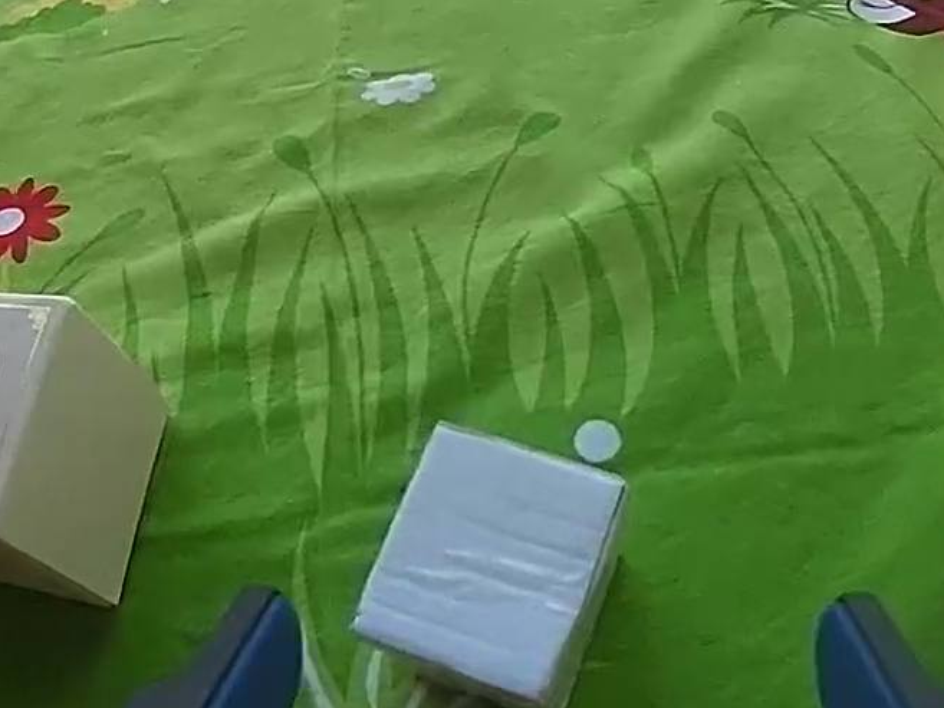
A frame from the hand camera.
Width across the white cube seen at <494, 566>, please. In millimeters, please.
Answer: Around 36 mm
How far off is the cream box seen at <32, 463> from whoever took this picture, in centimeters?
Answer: Around 14 cm
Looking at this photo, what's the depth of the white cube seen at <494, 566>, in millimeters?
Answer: Around 138 mm
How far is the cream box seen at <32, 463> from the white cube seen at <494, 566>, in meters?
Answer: Around 0.09 m
